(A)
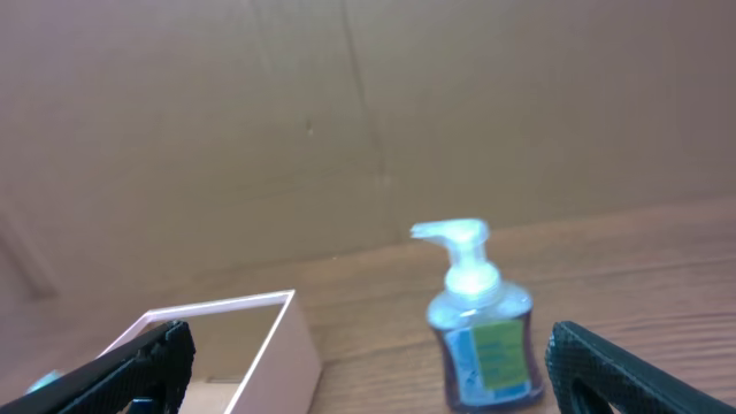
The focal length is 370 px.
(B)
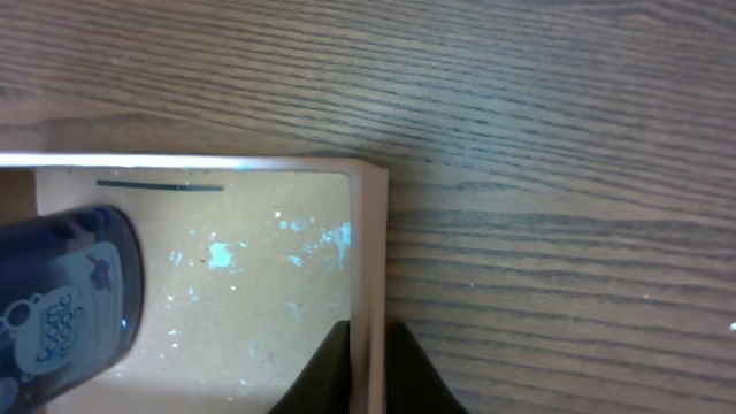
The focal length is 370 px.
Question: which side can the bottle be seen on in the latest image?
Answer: Left.

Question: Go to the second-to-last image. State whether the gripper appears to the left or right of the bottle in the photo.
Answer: Left.

